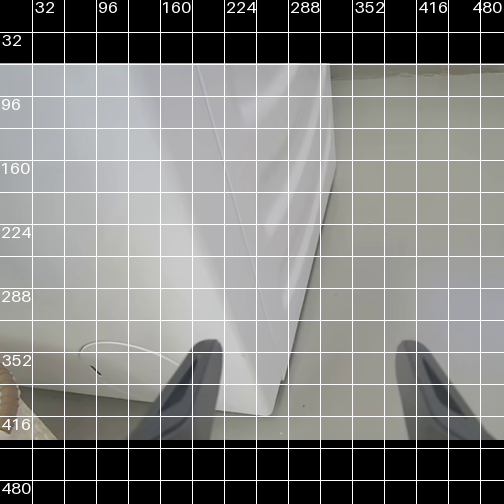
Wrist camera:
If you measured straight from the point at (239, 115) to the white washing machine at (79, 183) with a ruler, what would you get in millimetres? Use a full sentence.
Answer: A straight line from the point at (239, 115) to the white washing machine at (79, 183) would be 107 mm long.
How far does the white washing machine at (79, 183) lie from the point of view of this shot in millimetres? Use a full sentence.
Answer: The image puts the white washing machine at (79, 183) at a depth of 231 mm.
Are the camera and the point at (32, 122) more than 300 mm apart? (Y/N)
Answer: N.
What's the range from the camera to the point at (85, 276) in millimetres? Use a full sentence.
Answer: From the lens, the point at (85, 276) is about 291 mm away.
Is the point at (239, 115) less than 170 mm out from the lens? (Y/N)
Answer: N.
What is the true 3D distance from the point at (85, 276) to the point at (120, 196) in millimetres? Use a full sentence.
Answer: In the real scene, the point at (85, 276) and the point at (120, 196) are separated by 86 mm, point to point.
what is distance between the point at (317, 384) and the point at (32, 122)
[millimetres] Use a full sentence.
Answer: distance from the point at (317, 384) to the point at (32, 122) is roughly 327 mm
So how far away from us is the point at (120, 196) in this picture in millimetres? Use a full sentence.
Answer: In this image, the depth of the point at (120, 196) is roughly 229 mm.
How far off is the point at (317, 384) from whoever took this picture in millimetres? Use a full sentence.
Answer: By my estimate, the point at (317, 384) is 422 mm from the camera.
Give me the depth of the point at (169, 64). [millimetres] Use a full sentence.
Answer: The range from the camera to the point at (169, 64) is 202 mm.
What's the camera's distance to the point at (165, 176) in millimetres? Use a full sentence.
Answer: From the viewpoint of this photo, the point at (165, 176) is 212 mm away.
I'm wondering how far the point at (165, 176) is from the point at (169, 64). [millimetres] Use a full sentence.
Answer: Going straight from the point at (169, 64) to the point at (165, 176) covers 48 mm.
